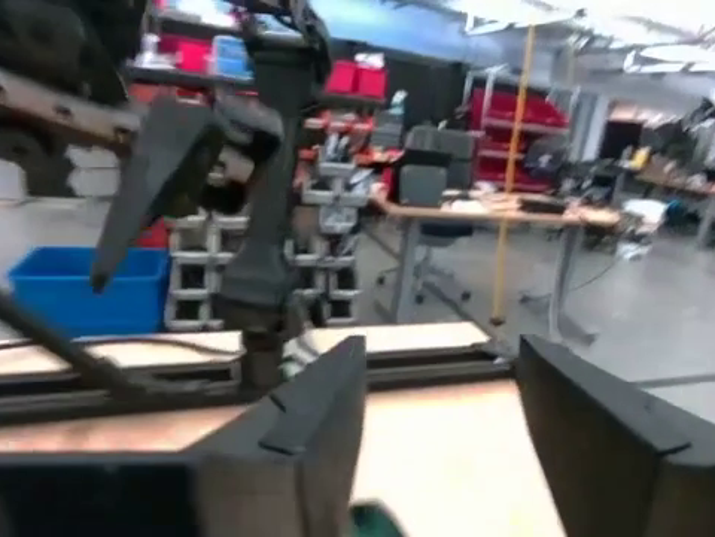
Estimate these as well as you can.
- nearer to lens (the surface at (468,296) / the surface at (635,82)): The surface at (468,296).
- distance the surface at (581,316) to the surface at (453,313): 1.0 m.
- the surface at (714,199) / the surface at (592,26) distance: 2.4 m.
